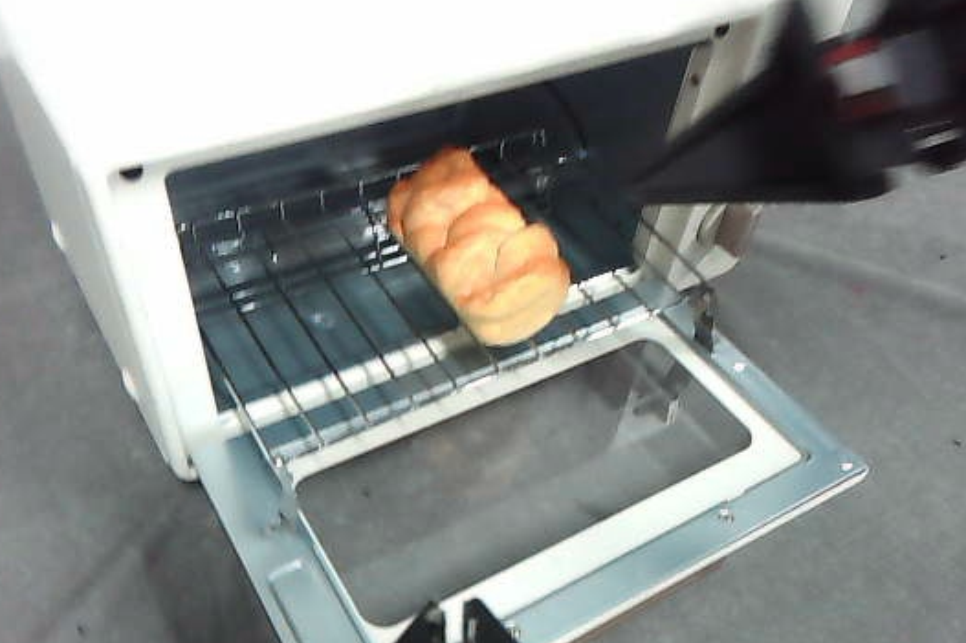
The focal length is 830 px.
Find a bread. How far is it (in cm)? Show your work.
Position in the image: (497, 268)
Opposite edges: (420, 168), (545, 324)
Size in the image = sqrt((545 - 420)^2 + (324 - 168)^2) = 200 px
Real size ≈ 10.2 cm
Distance from the camera = focal length * real size / size in the image = 830 * 10.2 / 200 = 42.3 cm
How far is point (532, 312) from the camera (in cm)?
41.7
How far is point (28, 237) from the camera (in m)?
0.530
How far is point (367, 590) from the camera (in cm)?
39.5
